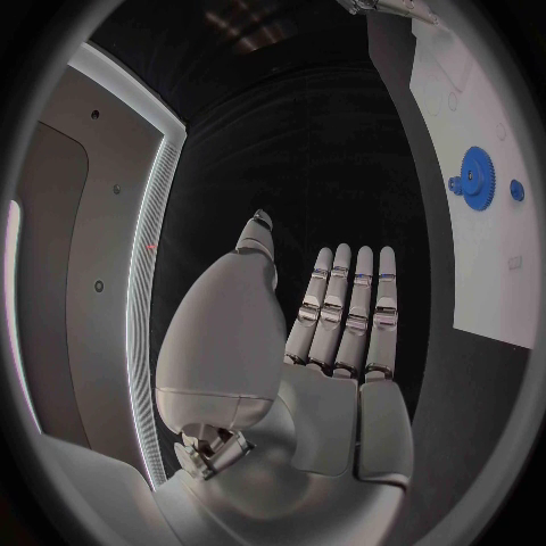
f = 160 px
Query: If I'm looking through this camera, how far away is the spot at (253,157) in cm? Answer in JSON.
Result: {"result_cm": 64.9}
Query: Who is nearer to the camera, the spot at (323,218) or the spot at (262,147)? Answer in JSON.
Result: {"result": "spot at (323,218)"}
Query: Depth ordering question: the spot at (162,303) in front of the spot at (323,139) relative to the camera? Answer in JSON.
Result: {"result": false}
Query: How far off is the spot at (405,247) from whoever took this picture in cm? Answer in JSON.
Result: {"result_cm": 36.5}
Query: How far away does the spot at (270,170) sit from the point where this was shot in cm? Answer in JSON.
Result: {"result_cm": 59.9}
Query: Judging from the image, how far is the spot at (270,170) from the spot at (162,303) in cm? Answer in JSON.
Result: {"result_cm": 87.2}
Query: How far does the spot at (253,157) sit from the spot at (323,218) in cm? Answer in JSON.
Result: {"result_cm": 42.6}
